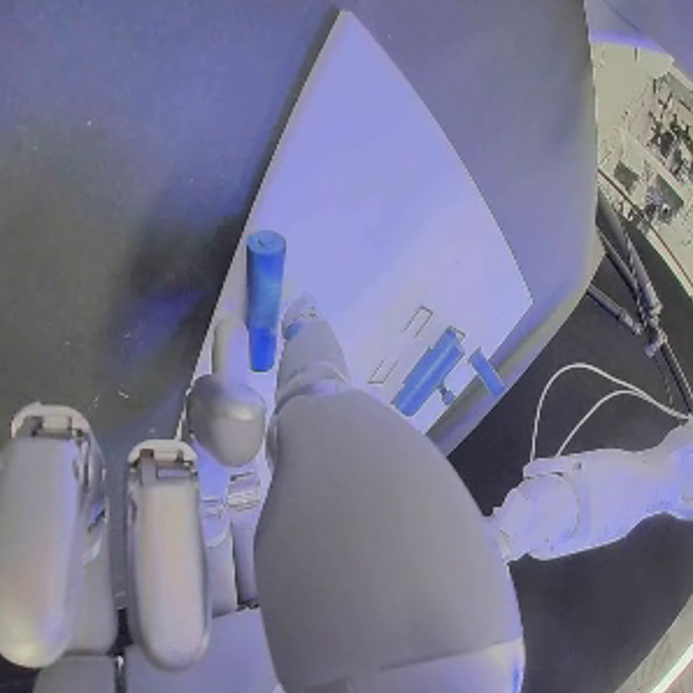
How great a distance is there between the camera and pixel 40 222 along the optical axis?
0.063m

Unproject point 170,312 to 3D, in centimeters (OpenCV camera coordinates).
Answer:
(-6.9, -1.3, 11.2)

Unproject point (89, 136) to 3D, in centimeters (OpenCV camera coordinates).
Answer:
(-6.7, -5.2, 6.3)

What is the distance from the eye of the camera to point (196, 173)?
9.1 cm

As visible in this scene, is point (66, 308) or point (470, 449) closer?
point (66, 308)

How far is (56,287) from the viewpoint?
0.075 meters

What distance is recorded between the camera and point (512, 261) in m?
0.278

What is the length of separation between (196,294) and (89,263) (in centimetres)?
4.3

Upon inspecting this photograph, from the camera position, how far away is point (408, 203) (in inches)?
6.04

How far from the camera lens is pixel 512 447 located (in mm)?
700

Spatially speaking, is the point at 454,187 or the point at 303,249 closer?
the point at 303,249

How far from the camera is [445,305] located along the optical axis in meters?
0.237

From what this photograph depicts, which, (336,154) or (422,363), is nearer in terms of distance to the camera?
(336,154)

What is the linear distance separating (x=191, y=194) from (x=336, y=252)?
6.8 centimetres

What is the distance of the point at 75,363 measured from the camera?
93 mm

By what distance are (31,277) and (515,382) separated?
823 mm

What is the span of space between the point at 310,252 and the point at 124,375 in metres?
0.091

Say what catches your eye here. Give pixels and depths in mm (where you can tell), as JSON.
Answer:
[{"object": "board", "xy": [403, 212], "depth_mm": 155}, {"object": "small blue peg", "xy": [266, 294]}]
